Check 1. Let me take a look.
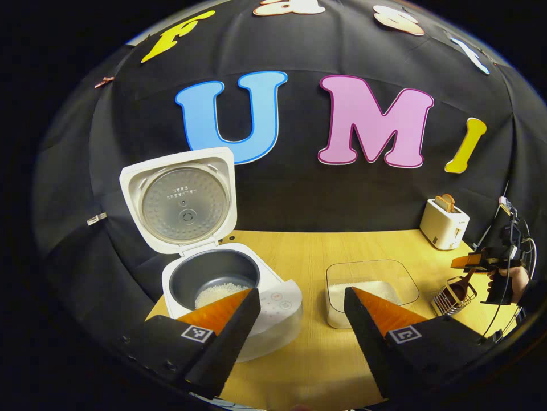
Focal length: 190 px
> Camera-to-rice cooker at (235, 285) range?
16.2 inches
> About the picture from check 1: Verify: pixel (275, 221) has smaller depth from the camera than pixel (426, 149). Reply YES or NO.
NO
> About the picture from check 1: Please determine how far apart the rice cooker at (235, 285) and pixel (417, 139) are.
27.0 inches
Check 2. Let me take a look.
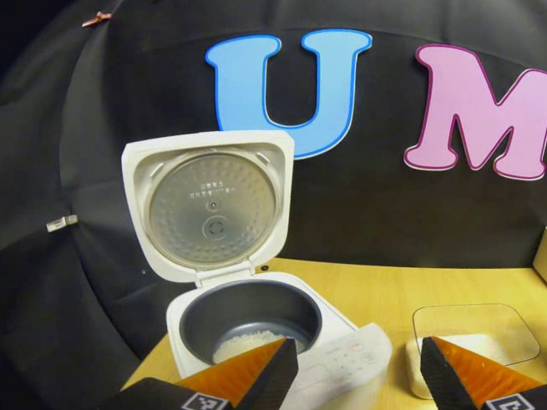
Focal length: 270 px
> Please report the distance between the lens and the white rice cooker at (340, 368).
7.5 inches
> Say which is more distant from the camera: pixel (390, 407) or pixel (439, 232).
Pixel (439, 232)
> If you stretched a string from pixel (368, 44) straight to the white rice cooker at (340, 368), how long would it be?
21.3 inches
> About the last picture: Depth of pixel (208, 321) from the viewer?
14.6 inches
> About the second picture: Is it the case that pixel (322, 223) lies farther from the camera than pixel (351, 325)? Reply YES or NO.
YES
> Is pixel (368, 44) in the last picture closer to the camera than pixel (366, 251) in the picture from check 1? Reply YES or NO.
YES
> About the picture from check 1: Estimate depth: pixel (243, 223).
27.4 inches
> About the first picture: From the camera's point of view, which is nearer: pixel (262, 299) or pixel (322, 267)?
Pixel (262, 299)
